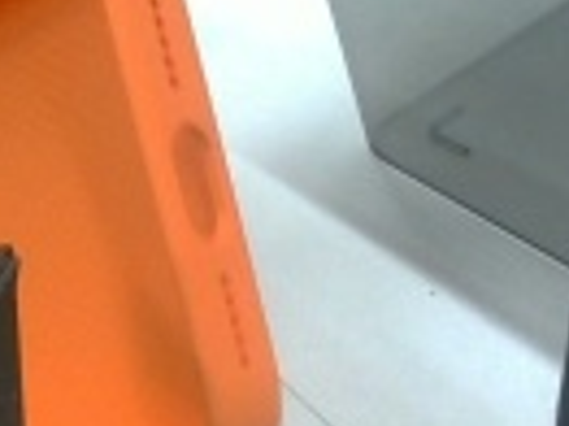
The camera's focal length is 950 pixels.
- Now determine: the case near (93,184) or the surface at (401,80), which is farther from the camera?
- The surface at (401,80)
- Now determine: the surface at (562,271) or the surface at (36,276), which is farther from the camera?
- The surface at (562,271)
- Now determine: the surface at (228,262) or the surface at (288,2), which is farther from the camera?
- The surface at (288,2)
- Now determine: the surface at (414,254) or the surface at (236,171), which is farther from the camera?
- The surface at (236,171)
- Estimate, in the real 3D scene, the distance from the case near (93,184) to the surface at (228,262).
- 2.7 cm
- What's the 3D distance the surface at (562,271) to the surface at (414,254)?
- 4.3 cm
